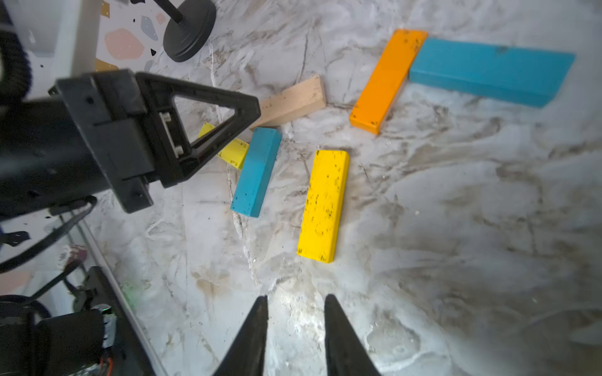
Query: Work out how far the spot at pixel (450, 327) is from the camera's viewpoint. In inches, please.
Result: 5.5 in
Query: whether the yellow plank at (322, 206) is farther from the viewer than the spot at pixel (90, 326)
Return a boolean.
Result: false
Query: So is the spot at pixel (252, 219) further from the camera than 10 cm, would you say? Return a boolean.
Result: true
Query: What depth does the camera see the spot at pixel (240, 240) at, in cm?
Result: 22.9 cm
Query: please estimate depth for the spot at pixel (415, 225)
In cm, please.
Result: 16.1 cm
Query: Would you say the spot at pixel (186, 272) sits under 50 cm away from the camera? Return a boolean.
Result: true
